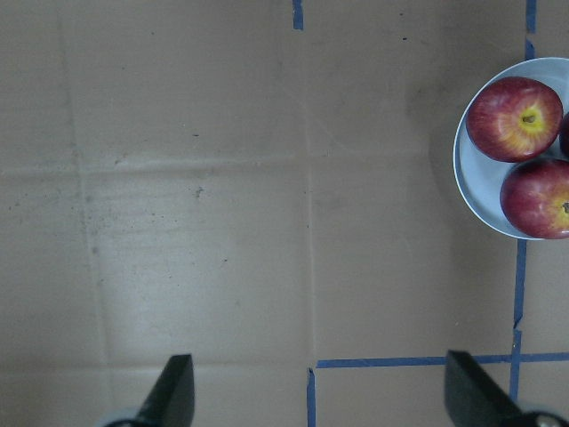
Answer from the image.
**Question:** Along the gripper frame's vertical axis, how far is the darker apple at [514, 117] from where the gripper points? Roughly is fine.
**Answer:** up: 121 mm

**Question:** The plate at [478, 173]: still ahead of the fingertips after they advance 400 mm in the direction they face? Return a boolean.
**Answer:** false

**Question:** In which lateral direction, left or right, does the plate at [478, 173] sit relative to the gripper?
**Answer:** right

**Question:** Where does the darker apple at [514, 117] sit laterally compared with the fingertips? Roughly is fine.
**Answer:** right: 186 mm

